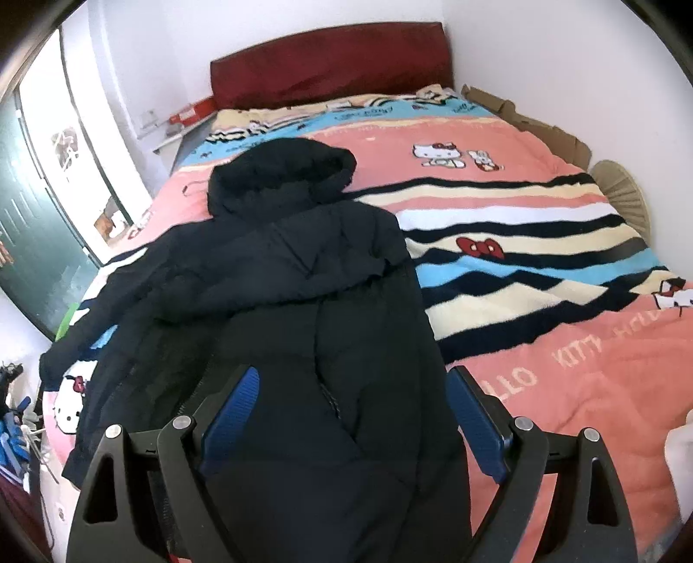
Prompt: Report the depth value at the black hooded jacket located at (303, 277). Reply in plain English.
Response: The black hooded jacket located at (303, 277) sits 0.336 m from the camera.

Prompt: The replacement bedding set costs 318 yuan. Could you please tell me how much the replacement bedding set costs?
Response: 318 yuan

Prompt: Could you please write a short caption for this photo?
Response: A dark garment lies spread out on a colourful patterned bed, seen from between two gripper fingers.

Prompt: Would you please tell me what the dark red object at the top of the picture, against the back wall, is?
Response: It is the headboard of the bed.

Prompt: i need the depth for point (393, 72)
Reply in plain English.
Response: Point (393, 72) is at a depth of 1.151 m.

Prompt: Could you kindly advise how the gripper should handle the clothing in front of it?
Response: Grip the fabric gently and avoid snagging it.

